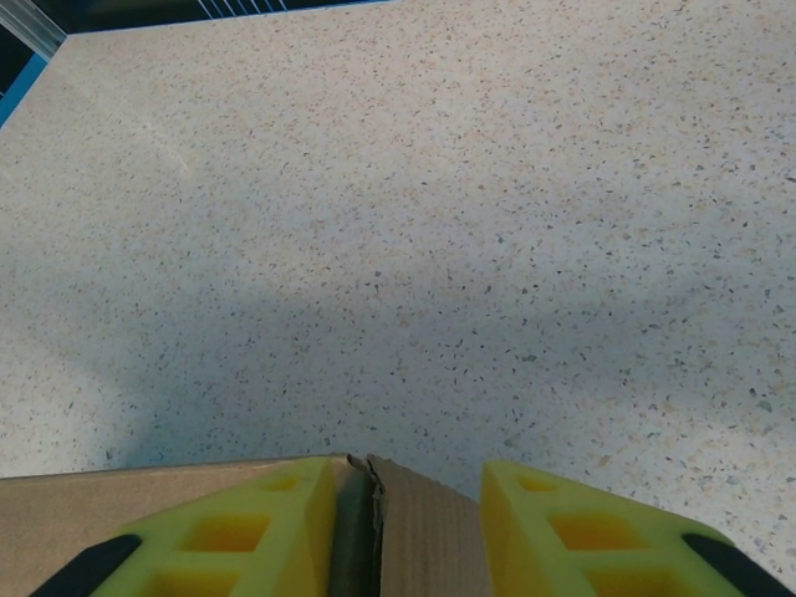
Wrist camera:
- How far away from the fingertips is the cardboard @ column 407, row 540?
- My estimate: 1.5 cm.
